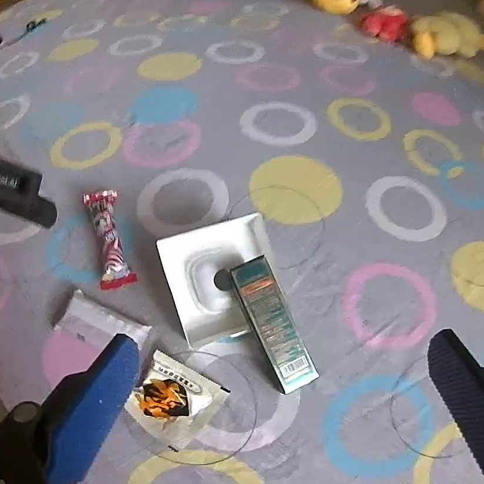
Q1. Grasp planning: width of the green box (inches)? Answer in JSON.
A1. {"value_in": 1.4}

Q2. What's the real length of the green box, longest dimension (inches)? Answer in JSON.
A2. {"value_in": 4.7}

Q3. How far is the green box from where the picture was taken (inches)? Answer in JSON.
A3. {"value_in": 11.8}

